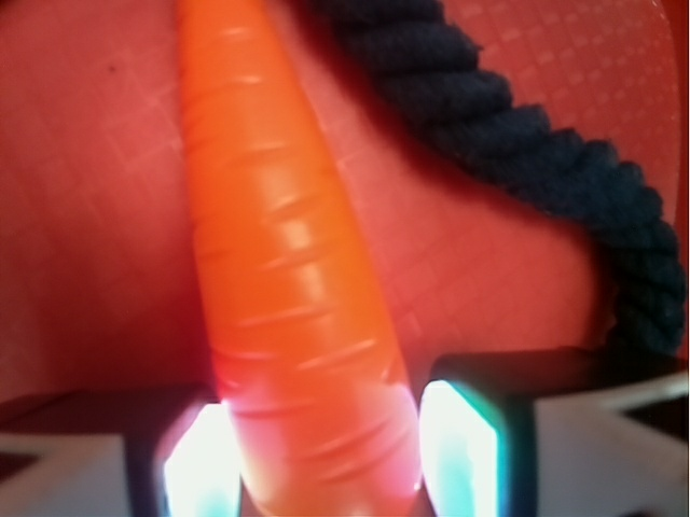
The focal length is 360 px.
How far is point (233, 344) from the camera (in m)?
0.048
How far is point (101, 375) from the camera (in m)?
0.060
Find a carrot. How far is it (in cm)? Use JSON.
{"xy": [313, 377], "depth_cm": 4.6}
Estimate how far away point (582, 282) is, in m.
0.092
